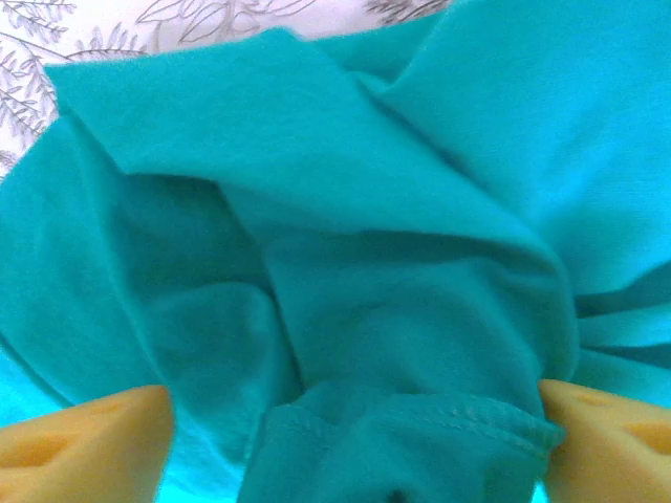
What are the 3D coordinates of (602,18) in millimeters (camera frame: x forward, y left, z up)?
(87, -57, 50)

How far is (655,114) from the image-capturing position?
0.090 m

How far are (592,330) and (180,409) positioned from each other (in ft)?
0.353

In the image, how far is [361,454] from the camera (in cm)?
7.2

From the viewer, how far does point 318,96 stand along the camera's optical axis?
3.94 inches

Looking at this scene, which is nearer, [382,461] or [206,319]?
[382,461]

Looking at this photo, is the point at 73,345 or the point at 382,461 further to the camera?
the point at 73,345

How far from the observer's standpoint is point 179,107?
0.100m

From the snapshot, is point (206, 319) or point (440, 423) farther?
point (206, 319)

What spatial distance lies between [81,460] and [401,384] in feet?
0.200

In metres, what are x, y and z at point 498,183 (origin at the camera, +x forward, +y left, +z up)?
(0.095, -0.037, 0.016)

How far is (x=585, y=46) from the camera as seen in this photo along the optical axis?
0.088 metres

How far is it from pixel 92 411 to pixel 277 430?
1.41 inches

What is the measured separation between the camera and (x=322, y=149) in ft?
0.314

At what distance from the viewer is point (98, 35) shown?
0.442ft

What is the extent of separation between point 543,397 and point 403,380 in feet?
0.095

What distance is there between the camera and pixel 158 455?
89mm

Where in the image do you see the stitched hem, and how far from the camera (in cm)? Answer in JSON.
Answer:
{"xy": [421, 416], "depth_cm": 7.4}
